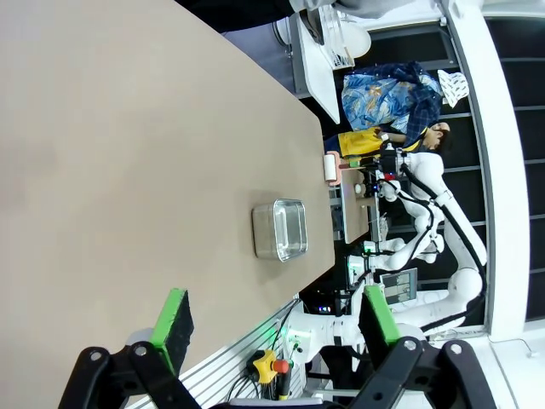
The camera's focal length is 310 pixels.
1. Looking at this photo, what's the depth of the table at 128,170?
Options: 0.34 m | 0.04 m | 0.17 m | 0.08 m
0.34 m
2. Determine whether the spot at 43,158 or the spot at 534,173 is closer to the camera.
Options: the spot at 534,173 | the spot at 43,158
the spot at 43,158
3. Is the spot at 271,383 more than 2 m from where the picture was taken?
Options: No | Yes
No
4. Is the spot at 497,226 more remote from the camera than the spot at 110,376?
Options: No | Yes
Yes
5. what is distance of the spot at 530,257 to the camera
Options: 1.52 m | 15.78 m | 3.31 m | 7.23 m
3.31 m
